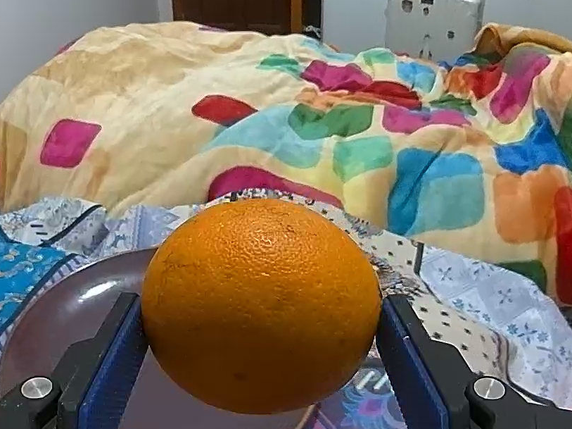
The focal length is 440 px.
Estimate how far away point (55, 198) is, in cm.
49.7
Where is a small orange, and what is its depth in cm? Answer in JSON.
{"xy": [262, 299], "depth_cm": 8.8}
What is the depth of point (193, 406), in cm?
21.7
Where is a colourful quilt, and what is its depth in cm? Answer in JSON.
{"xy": [523, 156], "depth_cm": 53.4}
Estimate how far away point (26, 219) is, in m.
0.473
